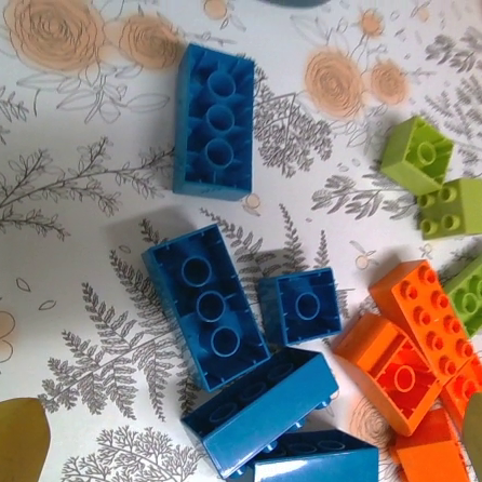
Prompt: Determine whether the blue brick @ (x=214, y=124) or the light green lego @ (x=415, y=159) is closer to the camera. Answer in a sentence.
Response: In this photo, of the blue brick @ (x=214, y=124) and the light green lego @ (x=415, y=159), the one closer to the camera is the blue brick.

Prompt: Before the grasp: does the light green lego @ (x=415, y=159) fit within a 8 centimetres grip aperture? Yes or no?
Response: Yes.

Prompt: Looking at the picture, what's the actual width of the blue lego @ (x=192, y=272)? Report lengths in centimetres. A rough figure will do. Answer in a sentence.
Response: From the image, the width of the blue lego @ (x=192, y=272) is estimated at 3 centimetres.

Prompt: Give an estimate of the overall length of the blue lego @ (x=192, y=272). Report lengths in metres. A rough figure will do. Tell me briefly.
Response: Tip to tip, the blue lego @ (x=192, y=272) measures about 0.06 metres.

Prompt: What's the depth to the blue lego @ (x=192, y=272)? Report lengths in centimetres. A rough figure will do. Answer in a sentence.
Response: From where the picture was taken, the blue lego @ (x=192, y=272) is about 18 centimetres away.

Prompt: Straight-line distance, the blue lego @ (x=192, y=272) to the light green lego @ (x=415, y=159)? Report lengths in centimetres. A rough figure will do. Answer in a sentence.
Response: The 3D distance between the blue lego @ (x=192, y=272) and the light green lego @ (x=415, y=159) comes to 14 centimetres.

